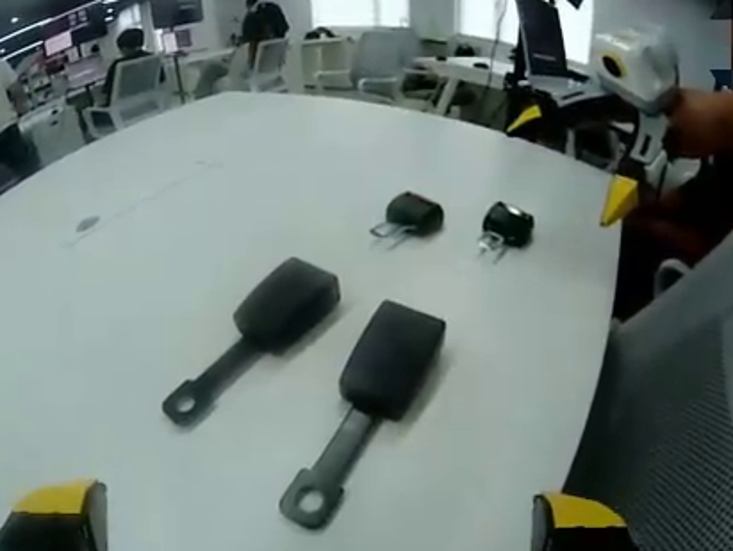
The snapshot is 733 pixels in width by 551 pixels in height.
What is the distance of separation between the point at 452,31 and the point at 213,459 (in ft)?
15.180

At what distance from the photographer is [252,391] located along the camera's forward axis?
9.28 inches

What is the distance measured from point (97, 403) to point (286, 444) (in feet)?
0.484

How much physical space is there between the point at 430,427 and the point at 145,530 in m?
0.186

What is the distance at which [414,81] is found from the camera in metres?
2.268

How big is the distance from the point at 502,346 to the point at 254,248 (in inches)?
9.73

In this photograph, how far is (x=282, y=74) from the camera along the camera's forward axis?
2405 millimetres

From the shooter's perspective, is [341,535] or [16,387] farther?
[16,387]

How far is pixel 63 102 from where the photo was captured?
1.855 m

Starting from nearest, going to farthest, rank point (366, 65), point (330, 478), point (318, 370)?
point (330, 478) → point (318, 370) → point (366, 65)

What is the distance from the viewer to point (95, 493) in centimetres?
7.1

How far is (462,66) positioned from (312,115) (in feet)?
4.837

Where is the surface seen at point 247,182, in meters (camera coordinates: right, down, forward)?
(-0.159, -0.129, 0.487)

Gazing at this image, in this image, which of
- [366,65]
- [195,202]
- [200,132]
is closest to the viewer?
[195,202]

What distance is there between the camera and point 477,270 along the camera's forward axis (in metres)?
0.350

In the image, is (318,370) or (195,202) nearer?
(318,370)

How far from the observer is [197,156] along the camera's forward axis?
58.3 cm

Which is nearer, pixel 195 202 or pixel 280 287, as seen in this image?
pixel 280 287

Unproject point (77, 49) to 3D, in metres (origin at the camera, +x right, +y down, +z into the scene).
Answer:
(-2.370, -2.092, 2.123)

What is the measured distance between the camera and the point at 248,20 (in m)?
2.325

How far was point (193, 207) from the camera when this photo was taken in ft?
1.425

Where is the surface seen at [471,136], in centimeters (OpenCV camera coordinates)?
(20.7, -26.8, 67.8)

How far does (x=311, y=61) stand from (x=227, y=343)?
3.547 m
